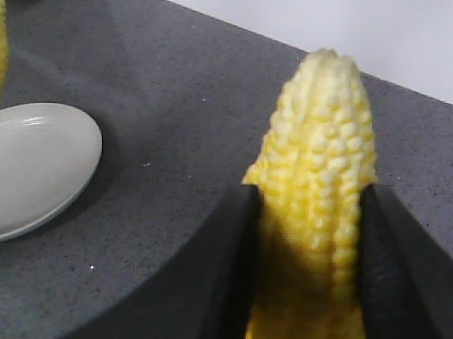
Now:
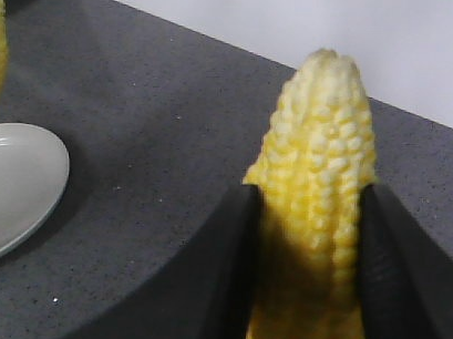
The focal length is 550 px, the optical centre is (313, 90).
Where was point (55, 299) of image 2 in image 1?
[92, 267]
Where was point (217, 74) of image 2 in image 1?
[239, 60]
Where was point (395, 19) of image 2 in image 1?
[415, 4]
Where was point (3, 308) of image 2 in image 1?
[43, 274]
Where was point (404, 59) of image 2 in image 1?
[423, 43]
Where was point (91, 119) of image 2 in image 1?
[119, 101]
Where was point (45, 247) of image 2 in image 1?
[81, 219]
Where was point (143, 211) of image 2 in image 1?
[173, 186]
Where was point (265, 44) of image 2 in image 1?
[285, 31]
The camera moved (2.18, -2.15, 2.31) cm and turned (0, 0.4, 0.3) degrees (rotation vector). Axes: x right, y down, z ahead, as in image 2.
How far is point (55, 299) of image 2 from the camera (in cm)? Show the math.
Same point in image 1: (92, 267)
Lens distortion: small
With the camera's turn undone = (92, 267) rotated by (0, -0.4, -0.3) degrees = (88, 269)
Disparity in x = 88 - 55 = 33 px
Pixels from centre = 88 - 313 = -225 px
Depth = (focal length * move right - pixels from centre * move ahead) / disparity = (550 * 2.18 - (-225) * 2.31) / 33 = (1199 - (-519.75)) / 33 = 1718.75 / 33 = 52.1 cm
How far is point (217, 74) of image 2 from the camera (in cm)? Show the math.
Same point in image 1: (239, 60)
Lens distortion: small
With the camera's turn undone = (239, 60) rotated by (0, -0.4, -0.3) degrees = (235, 60)
Disparity in x = 235 - 217 = 18 px
Pixels from centre = 235 - 313 = -78 px
Depth = (focal length * move right - pixels from centre * move ahead) / disparity = (550 * 2.18 - (-78) * 2.31) / 18 = (1199 - (-180.18)) / 18 = 1379.18 / 18 = 76.6 cm
